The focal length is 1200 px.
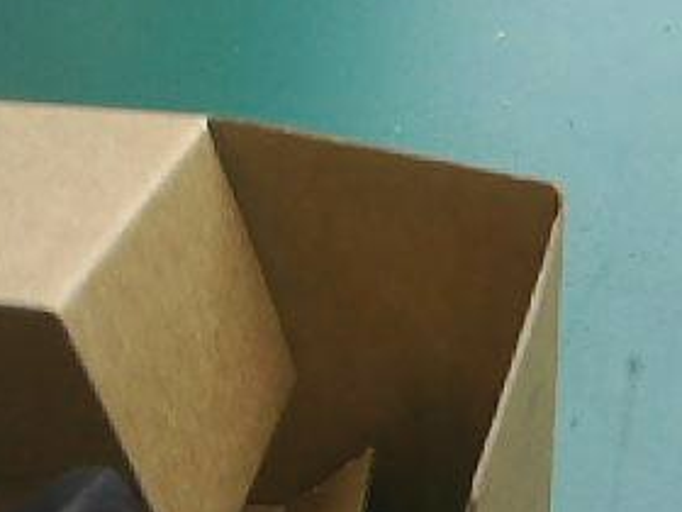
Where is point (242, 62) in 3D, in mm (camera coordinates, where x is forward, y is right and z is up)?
(627, -50, 100)

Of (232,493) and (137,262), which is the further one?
(232,493)

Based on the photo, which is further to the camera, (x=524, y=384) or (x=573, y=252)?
(x=573, y=252)

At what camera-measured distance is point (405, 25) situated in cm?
63.7

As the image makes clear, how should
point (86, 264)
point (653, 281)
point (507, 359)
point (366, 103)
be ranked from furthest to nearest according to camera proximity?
1. point (366, 103)
2. point (653, 281)
3. point (507, 359)
4. point (86, 264)

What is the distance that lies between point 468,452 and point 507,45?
0.29m

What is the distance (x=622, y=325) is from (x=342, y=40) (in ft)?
0.74

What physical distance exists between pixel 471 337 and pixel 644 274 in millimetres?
204

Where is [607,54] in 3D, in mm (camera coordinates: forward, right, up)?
(610, 138, 104)

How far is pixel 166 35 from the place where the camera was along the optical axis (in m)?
0.65

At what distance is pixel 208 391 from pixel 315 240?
0.05 m

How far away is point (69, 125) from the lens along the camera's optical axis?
30.5 centimetres

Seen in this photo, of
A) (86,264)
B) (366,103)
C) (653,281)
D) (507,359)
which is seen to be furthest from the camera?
(366,103)

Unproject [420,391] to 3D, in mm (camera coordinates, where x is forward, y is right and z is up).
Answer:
(374, 25, -42)

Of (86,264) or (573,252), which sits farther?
(573,252)

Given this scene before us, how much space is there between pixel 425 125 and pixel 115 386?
32.9 centimetres

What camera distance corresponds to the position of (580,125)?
58.1 cm

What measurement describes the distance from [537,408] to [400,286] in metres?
0.05

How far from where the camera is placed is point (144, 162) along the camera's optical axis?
295mm

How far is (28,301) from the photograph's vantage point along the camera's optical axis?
0.27 meters

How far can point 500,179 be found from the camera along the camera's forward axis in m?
0.29

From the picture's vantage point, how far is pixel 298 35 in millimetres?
638

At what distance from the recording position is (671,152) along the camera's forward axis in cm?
56.5
